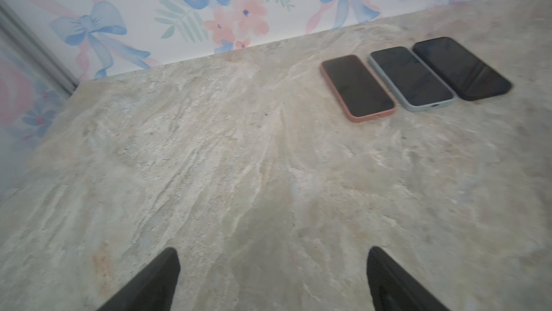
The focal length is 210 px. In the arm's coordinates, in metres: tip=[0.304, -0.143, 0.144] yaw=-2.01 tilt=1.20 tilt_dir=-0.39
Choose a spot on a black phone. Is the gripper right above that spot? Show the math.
Black phone: at (364, 99)
Going straight down, the gripper lands at: (287, 299)
Offset right in the picture: about 0.136 m
Offset up in the picture: about 0.235 m
Picture right, in the arm's axes = (cos(yaw), sin(yaw)) = (cos(-2.01), sin(-2.01)) = (-0.425, -0.905)
Picture up, in the arm's axes = (-sin(yaw), cos(yaw)) = (0.905, -0.425)
Move = offset right * picture right + offset up * picture up = 0.136 * (-0.425, -0.905) + 0.235 * (0.905, -0.425) = (0.155, -0.223) m
Target = tip + move = (0.304, -0.143) + (0.155, -0.223) = (0.459, -0.366) m
Distance to move = sqrt(0.155^2 + (-0.223)^2) = 0.272 m
Lined up (within 0.02 m)? 0.272 >= 0.02, so no
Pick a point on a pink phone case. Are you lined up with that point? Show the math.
Pink phone case: at (389, 112)
Going straight down, the gripper lands at: (287, 299)
Offset right in the picture: about 0.165 m
Offset up in the picture: about 0.209 m
Picture right, in the arm's axes = (cos(yaw), sin(yaw)) = (cos(-2.01), sin(-2.01)) = (-0.425, -0.905)
Picture up, in the arm's axes = (-sin(yaw), cos(yaw)) = (0.905, -0.425)
Move = offset right * picture right + offset up * picture up = 0.165 * (-0.425, -0.905) + 0.209 * (0.905, -0.425) = (0.119, -0.238) m
Target = tip + move = (0.304, -0.143) + (0.119, -0.238) = (0.423, -0.381) m
Distance to move = sqrt(0.119^2 + (-0.238)^2) = 0.266 m
Lined up (within 0.02 m)? 0.266 >= 0.02, so no
